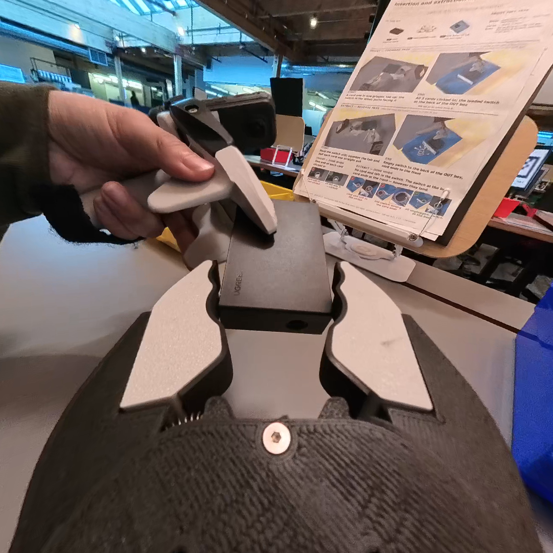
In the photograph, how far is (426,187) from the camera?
38.4 centimetres

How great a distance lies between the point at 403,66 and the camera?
43.2 centimetres

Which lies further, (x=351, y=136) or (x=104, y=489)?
(x=351, y=136)

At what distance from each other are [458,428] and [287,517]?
0.045m

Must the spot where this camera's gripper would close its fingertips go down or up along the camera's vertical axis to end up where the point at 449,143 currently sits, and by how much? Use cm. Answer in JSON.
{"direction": "up", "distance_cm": 20.8}

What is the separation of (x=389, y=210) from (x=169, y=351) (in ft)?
1.386

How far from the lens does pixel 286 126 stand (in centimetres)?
185.8

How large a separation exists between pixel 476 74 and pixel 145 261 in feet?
2.005

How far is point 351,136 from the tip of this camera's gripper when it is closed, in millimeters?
433

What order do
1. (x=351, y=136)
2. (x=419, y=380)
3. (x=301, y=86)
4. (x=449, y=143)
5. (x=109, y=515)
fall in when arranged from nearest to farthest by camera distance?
(x=109, y=515) < (x=419, y=380) < (x=449, y=143) < (x=351, y=136) < (x=301, y=86)

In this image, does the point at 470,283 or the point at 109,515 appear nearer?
the point at 109,515

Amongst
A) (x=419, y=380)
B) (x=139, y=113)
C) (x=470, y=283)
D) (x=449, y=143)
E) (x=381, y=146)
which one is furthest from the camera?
(x=470, y=283)

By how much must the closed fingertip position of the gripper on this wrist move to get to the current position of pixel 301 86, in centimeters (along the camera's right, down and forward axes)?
(17.2, -132.1, 147.9)

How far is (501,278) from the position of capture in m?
2.549

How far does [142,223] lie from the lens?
16.5cm

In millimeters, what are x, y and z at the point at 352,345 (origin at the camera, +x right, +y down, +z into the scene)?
(25, 23, 76)

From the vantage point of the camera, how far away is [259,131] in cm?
22.0

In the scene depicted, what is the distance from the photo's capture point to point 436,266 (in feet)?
6.584

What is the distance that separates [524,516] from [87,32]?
826.0cm

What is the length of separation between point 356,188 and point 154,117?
35.5cm

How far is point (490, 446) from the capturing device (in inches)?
2.06

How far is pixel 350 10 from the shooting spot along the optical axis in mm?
4686

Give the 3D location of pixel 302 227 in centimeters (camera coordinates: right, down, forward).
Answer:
(1.6, -3.0, 14.3)

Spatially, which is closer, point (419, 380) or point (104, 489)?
point (104, 489)

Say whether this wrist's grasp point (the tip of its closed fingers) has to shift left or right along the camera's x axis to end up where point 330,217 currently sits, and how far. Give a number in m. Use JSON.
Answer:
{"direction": "right", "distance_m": 0.108}

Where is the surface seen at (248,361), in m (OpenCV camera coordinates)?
(-0.029, 0.088, 0.241)

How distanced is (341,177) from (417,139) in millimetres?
135
